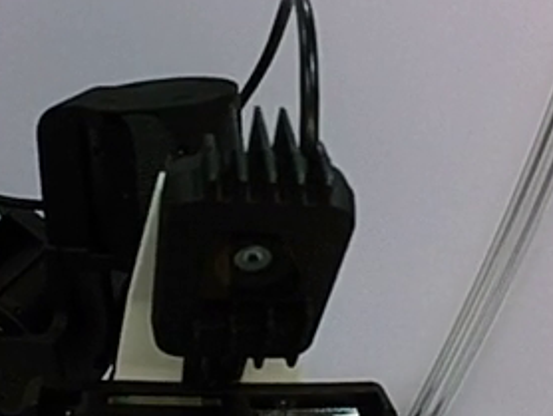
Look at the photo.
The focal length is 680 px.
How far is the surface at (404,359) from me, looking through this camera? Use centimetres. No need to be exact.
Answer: Its depth is about 84 centimetres.
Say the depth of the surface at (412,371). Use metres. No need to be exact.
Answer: The surface at (412,371) sits about 0.85 metres away.
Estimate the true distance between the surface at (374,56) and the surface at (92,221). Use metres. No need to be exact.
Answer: They're about 0.47 metres apart.
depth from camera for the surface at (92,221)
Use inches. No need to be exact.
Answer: The depth is 9 inches.
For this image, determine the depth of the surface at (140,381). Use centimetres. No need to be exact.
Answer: About 18 centimetres.
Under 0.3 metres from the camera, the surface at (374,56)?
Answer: no
